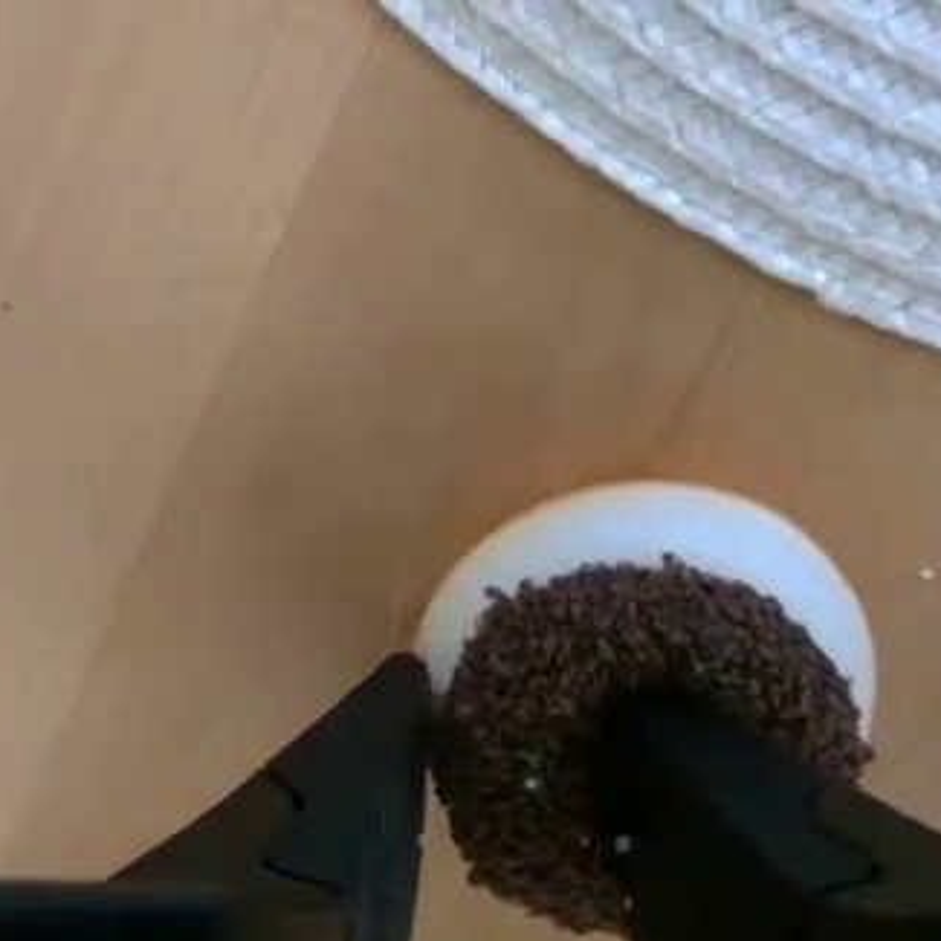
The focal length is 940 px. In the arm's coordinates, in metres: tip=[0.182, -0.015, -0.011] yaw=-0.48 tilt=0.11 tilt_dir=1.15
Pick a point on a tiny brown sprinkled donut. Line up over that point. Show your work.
Tiny brown sprinkled donut: at (733, 655)
Where the gripper would land: (480, 696)
Offset right in the picture ≈ 0.021 m
Offset up in the picture ≈ 0.014 m
Picture right, in the arm's axes = (cos(yaw), sin(yaw)) = (cos(-0.48), sin(-0.48)) = (0.887, -0.462)
Picture up, in the arm's axes = (-sin(yaw), cos(yaw)) = (0.462, 0.887)
Move = offset right × picture right + offset up × picture up = 0.021 × (0.887, -0.462) + 0.014 × (0.462, 0.887) = (0.025, 0.003) m
New position = tip + move = (0.182, -0.015) + (0.025, 0.003) = (0.207, -0.012) m
Length of the move = √(0.025² + 0.003²) = 0.025 m
Already lined up (within 0.02 m)? 0.025 ≥ 0.02, so no
